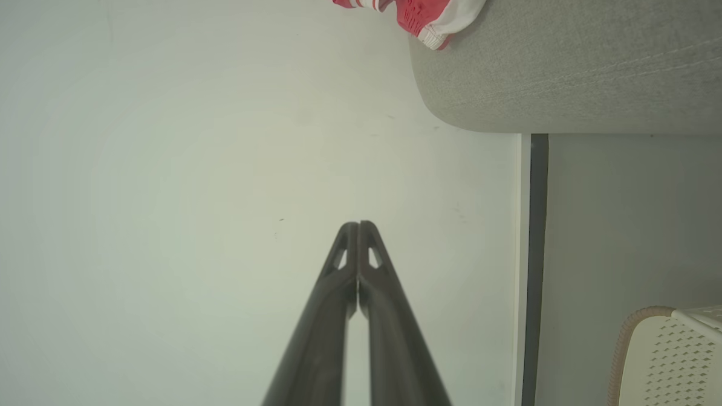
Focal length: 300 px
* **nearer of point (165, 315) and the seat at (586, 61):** seat at (586, 61)
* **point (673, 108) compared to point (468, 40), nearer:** point (673, 108)
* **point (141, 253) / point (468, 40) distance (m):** 0.71
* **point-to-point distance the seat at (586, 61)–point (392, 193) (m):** 0.47
